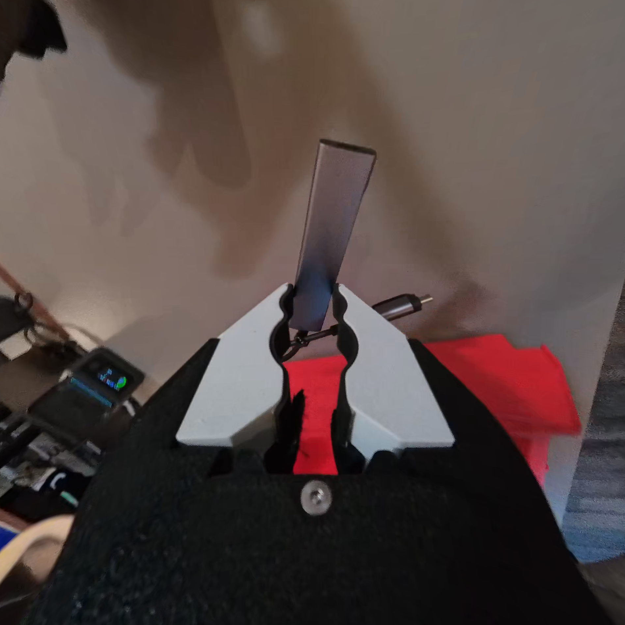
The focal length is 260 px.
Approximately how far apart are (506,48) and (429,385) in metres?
0.185

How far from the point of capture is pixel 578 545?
1773mm

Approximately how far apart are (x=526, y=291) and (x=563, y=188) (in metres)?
0.074

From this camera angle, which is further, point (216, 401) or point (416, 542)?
point (216, 401)

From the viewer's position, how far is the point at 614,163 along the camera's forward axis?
0.509 feet

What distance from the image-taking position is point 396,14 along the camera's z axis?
0.141 meters

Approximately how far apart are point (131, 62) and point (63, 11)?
46 mm

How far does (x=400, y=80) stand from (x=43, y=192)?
1.029 ft

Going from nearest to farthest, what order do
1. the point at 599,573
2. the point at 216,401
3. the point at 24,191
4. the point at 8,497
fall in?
the point at 216,401 < the point at 24,191 < the point at 599,573 < the point at 8,497

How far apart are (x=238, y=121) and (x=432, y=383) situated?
0.205 metres

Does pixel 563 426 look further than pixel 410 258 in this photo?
No

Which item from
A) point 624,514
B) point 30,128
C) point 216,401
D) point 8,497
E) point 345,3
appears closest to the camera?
point 216,401

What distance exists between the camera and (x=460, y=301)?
0.223 meters

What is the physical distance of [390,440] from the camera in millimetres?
64

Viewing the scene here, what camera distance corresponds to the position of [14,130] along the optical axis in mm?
218

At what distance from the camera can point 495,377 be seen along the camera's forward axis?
0.186 metres

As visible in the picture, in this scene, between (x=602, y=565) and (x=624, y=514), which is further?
(x=624, y=514)

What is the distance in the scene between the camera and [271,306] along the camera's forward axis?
112 mm

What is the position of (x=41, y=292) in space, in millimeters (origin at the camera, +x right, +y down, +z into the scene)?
(-331, -23, 325)

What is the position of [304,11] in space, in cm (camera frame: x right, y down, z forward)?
(-0.4, -16.6, 14.7)

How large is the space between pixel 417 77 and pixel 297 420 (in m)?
0.236

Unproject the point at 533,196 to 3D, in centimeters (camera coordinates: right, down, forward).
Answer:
(14.4, -7.5, 17.2)

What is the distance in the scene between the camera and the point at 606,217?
170 mm
